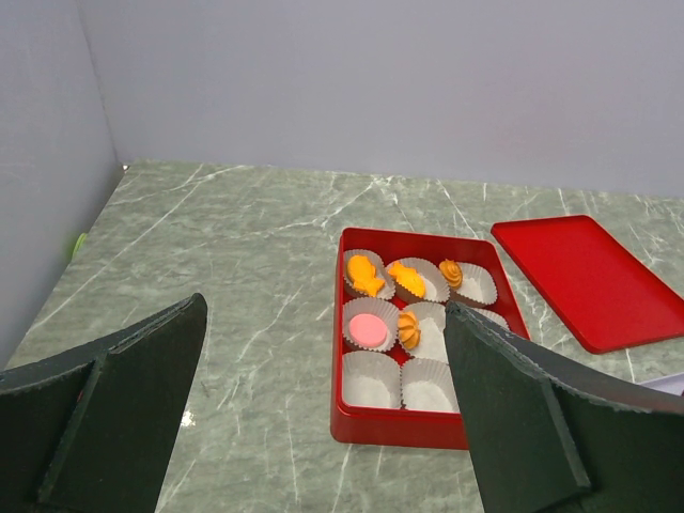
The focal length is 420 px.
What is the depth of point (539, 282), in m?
0.574
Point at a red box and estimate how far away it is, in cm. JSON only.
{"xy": [355, 424], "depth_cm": 36.4}
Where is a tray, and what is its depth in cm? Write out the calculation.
Pixel: (609, 299)
Opposite edges: (520, 221), (653, 341)
Span in pixels = √((653 - 520)² + (341 - 221)²) = 179 px
Actual span ≈ 25.1 cm
Distance from the camera = focal length · actual span / span in pixels = 420 · 25.1 / 179 = 58.9 cm
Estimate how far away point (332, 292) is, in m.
0.531
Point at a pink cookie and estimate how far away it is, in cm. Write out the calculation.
Pixel: (367, 328)
Opposite edges: (350, 330), (387, 330)
Span in pixels = 387 - 350 = 37 px
Actual span ≈ 4.3 cm
Distance from the camera = focal length · actual span / span in pixels = 420 · 4.3 / 37 = 48.8 cm
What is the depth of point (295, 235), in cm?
60.3
